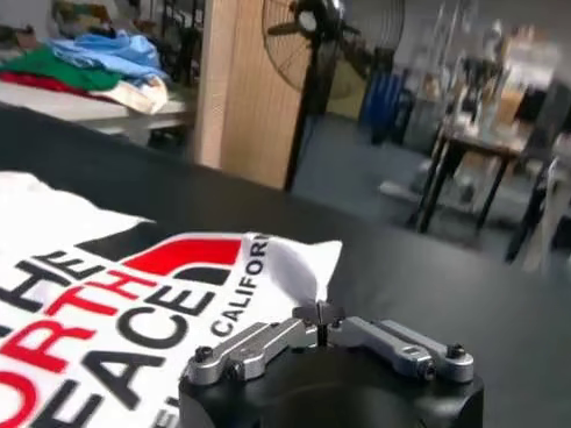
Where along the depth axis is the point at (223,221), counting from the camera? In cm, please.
37 centimeters
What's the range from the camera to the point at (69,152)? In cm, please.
56 centimeters
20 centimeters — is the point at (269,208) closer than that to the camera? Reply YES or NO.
NO
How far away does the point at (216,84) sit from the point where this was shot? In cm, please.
102 centimeters
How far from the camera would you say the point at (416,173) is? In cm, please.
250 centimeters
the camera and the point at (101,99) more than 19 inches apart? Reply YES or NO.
YES
